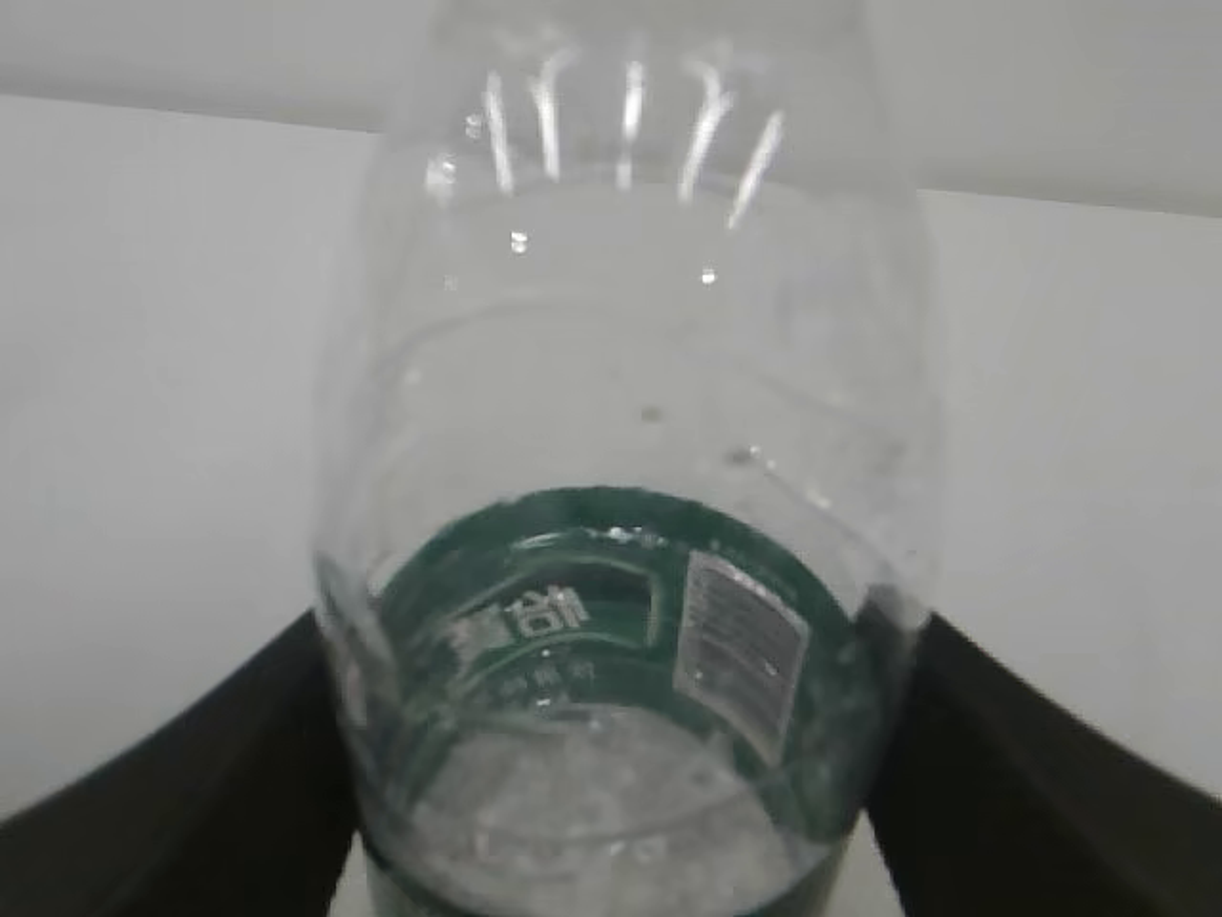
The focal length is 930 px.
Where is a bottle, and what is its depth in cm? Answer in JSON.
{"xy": [631, 383], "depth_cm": 28.8}
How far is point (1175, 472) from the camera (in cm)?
25.9
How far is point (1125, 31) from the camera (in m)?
0.359
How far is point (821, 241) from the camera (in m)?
0.354
